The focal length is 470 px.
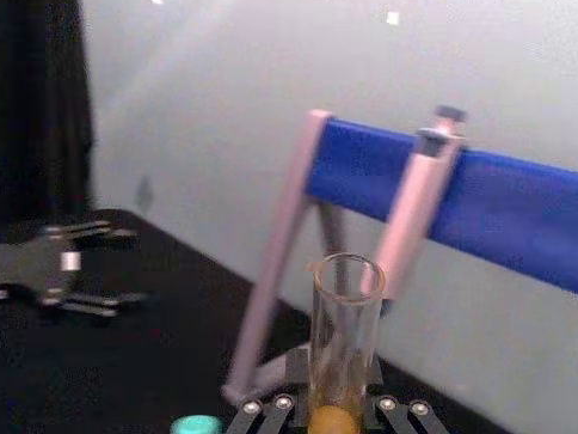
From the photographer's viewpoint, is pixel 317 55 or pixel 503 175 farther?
pixel 317 55

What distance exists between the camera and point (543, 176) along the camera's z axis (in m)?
0.277

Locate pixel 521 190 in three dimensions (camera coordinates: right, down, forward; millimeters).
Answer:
(144, -16, 285)

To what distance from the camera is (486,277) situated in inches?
16.83

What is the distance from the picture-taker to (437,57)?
1.390 feet

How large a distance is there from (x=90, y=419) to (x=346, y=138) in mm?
327

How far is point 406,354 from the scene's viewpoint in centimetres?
50.6

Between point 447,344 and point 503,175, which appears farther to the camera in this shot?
point 447,344

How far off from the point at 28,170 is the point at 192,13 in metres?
0.504

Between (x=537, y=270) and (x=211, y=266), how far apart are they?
513 millimetres

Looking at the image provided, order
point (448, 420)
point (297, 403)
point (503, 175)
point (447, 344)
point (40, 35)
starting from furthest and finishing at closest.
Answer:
point (40, 35) → point (447, 344) → point (448, 420) → point (503, 175) → point (297, 403)

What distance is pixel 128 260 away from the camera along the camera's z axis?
0.713m

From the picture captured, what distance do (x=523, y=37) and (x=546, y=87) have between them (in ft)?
0.147

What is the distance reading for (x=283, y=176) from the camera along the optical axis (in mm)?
597

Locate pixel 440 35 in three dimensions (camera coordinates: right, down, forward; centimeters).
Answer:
(13.7, -16.5, 41.8)

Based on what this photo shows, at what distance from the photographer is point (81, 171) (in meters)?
0.980

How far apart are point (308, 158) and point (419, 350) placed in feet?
0.810

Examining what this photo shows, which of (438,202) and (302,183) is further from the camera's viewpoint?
(302,183)

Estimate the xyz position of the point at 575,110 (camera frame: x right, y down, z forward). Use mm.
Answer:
(222, -83, 352)

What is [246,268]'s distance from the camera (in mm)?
685

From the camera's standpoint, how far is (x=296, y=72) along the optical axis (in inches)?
21.66

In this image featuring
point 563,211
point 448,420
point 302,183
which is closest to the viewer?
point 563,211

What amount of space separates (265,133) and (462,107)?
26.7 cm
